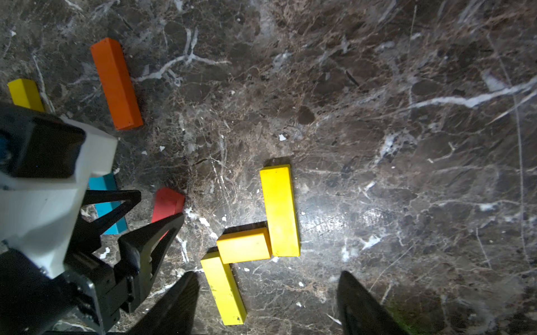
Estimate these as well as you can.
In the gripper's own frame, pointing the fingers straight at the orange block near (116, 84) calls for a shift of 173 millimeters to the left and 75 millimeters up.
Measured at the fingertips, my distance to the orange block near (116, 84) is 253 millimeters.
